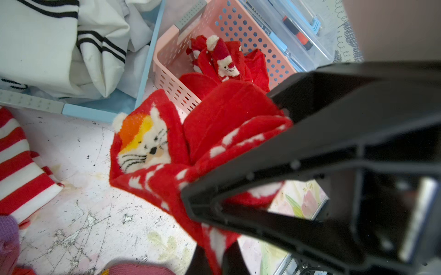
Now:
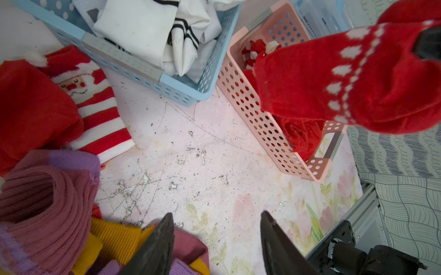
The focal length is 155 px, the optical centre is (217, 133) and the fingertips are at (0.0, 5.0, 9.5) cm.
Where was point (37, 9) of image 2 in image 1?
out of view
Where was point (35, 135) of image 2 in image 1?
out of view
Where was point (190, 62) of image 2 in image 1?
[114, 79]
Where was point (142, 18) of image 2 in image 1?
[31, 39]
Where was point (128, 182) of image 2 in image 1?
[69, 229]
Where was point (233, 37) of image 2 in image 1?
[158, 42]
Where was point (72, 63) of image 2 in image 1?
out of view
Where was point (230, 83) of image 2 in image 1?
[173, 91]
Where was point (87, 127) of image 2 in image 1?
out of view
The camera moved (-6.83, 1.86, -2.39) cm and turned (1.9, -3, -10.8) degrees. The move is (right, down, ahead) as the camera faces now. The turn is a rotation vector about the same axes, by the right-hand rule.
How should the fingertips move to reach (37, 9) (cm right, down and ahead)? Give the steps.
Match in image 1: out of view, so can't triangulate
Estimated depth ≈ 14.1 cm
Right of the camera ≈ -16.5 cm
Down from the camera ≈ -10.7 cm
Offset = (right, down, depth) − fingertips = (-16.5, -10.7, 14.1) − (0.0, 5.0, 9.5) = (-16.5, -15.7, 4.6) cm
Between the fingers? no
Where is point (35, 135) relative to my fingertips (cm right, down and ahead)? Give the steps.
Match in image 1: out of view, so can't triangulate
Estimated depth ≈ 15.9 cm
Right of the camera = (x − centre x) × depth / focal length = (35 − 217) × 15.9 / 155 = -18.7 cm
Down from the camera = (y − centre y) × depth / focal length = (135 − 133) × 15.9 / 155 = 0.2 cm
Offset = (right, down, depth) − fingertips = (-18.7, 0.2, 15.9) − (0.0, 5.0, 9.5) = (-18.7, -4.8, 6.4) cm
Between the fingers? no
